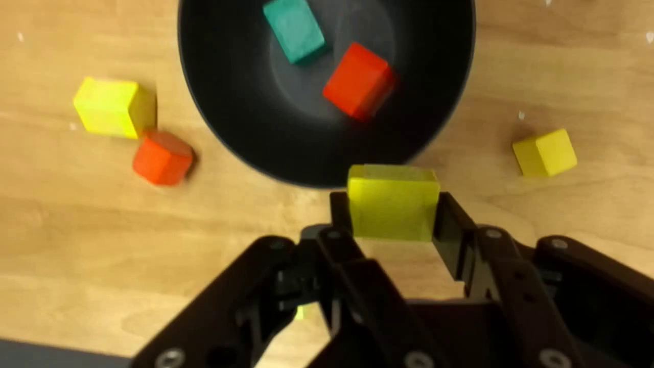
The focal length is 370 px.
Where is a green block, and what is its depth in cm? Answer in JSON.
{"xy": [295, 30], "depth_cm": 23.5}
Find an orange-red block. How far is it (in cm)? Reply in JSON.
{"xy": [160, 159], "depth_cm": 27.2}
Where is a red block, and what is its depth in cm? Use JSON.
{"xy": [359, 82], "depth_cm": 23.9}
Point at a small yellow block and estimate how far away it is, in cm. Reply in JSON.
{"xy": [555, 152], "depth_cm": 25.7}
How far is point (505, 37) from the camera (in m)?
0.262
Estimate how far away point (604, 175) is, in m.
0.277
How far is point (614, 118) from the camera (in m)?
0.267
